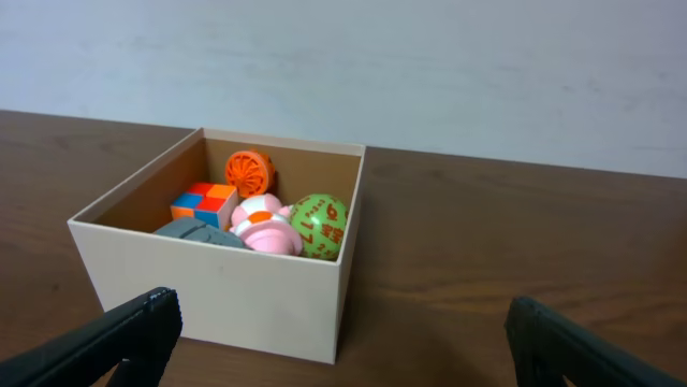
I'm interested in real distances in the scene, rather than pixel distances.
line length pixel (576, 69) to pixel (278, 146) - 44.7 centimetres.
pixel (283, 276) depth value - 21.7 centimetres.
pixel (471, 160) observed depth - 58.9 centimetres.
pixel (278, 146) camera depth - 37.6 centimetres.
